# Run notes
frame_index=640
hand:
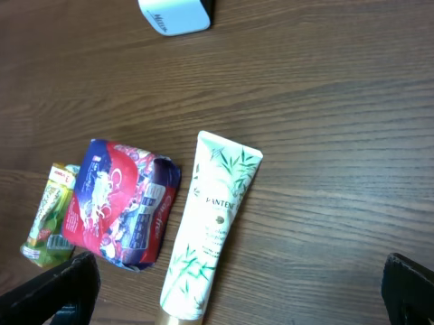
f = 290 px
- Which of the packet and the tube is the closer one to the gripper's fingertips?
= tube
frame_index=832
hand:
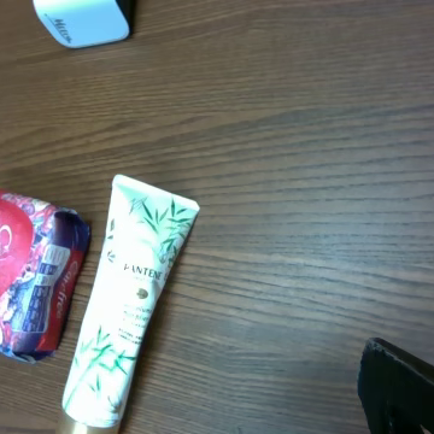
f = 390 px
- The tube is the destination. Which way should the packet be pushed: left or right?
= right
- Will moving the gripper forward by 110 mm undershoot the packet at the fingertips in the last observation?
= yes
